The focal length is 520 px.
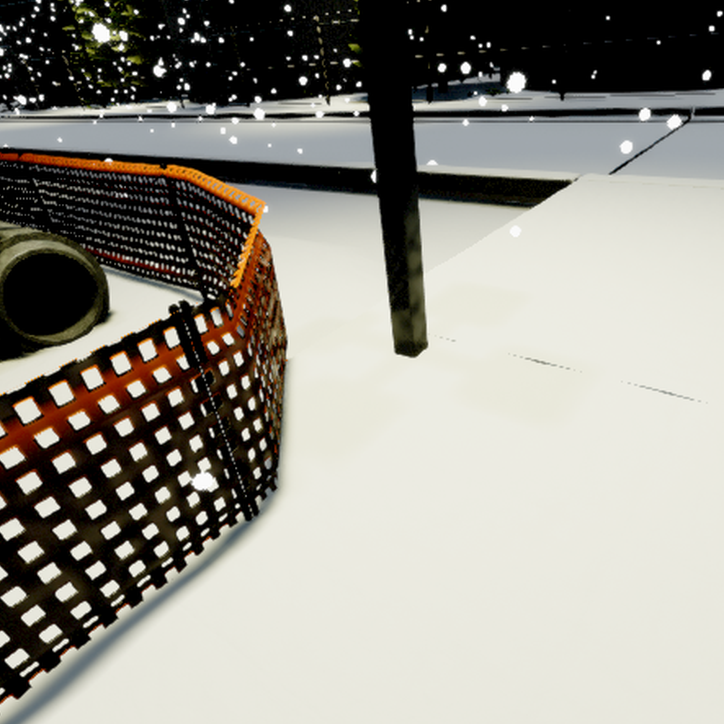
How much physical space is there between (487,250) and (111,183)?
3840 mm

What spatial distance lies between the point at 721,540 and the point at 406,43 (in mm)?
2841

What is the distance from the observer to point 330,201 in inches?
394

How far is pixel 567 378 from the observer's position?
10.6 ft

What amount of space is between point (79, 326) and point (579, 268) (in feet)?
15.3

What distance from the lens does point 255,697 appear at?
1.77m

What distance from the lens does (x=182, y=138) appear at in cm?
1924

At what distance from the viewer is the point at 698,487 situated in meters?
2.29

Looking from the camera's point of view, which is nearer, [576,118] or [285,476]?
[285,476]

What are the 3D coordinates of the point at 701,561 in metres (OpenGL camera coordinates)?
(1.39, -0.81, -1.96)

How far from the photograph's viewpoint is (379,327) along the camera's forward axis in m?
4.15

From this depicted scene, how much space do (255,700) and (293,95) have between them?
30296 mm

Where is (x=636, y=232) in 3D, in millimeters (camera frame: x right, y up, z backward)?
(2882, 1335, -5373)

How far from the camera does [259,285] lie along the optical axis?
9.38 ft

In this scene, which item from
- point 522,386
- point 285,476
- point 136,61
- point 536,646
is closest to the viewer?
point 536,646

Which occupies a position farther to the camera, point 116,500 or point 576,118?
point 576,118

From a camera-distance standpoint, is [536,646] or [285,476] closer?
[536,646]

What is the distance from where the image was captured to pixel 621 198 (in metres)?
6.52

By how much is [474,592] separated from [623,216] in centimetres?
533

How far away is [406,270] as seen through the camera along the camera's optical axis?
3.36 m

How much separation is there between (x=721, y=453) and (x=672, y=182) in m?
5.69

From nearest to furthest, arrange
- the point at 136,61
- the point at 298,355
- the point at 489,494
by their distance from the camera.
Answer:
the point at 489,494 → the point at 298,355 → the point at 136,61

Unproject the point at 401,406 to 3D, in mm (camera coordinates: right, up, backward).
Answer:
(251, -281, -3193)
